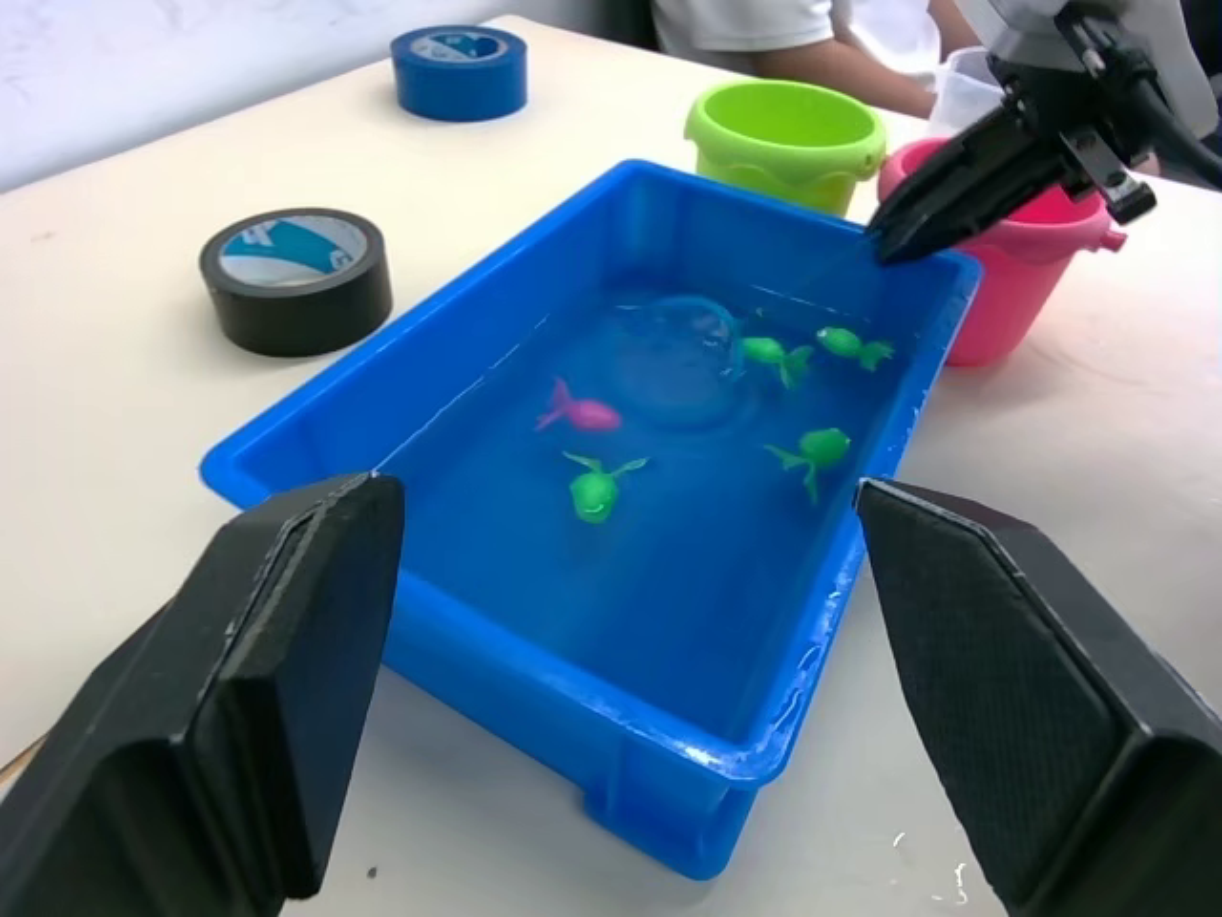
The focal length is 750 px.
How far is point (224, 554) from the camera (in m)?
0.068
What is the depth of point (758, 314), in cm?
39.0
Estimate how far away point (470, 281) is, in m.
0.308
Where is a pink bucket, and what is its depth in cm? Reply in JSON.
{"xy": [1033, 268], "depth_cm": 34.0}
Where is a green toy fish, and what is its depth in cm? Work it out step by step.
Location: (842, 342)
Opposite edges: (816, 335), (884, 358)
Size in the image = √((884 − 816)² + (358 − 335)²) = 72 px
Physical size ≈ 3.5 cm
Depth = focal length × physical size / size in the image = 750 × 3.5 / 72 = 36.5 cm
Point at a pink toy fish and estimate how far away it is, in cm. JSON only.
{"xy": [592, 415], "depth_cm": 33.1}
